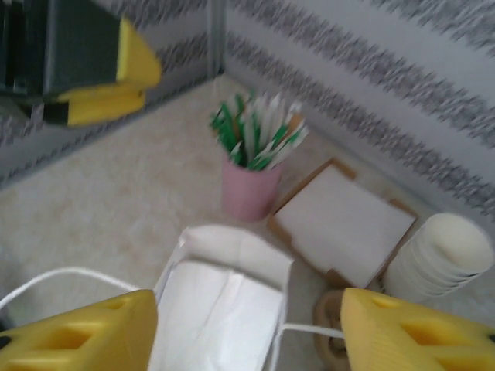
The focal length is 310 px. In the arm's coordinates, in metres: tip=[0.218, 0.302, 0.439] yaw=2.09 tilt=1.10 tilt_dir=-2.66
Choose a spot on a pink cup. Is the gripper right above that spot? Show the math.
Pink cup: pixel (248, 191)
Spot straight below the gripper: below the image
Gap right in the image: about 0.025 m
Gap up in the image: about 0.284 m
Image right, in the arm's axes = (cos(yaw), sin(yaw)) = (cos(2.09), sin(2.09)) = (-0.496, 0.868)
Image up, in the arm's axes = (-sin(yaw), cos(yaw)) = (-0.868, -0.496)
Move = gap right * image right + gap up * image up = 0.025 * (-0.496, 0.868) + 0.284 * (-0.868, -0.496) = (-0.259, -0.119) m
Target = tip + move = (0.218, 0.302) + (-0.259, -0.119) = (-0.041, 0.183) m
Length of the move = sqrt((-0.259)^2 + (-0.119)^2) = 0.285 m
Lined up (within 0.02 m)? 0.285 >= 0.02, so no
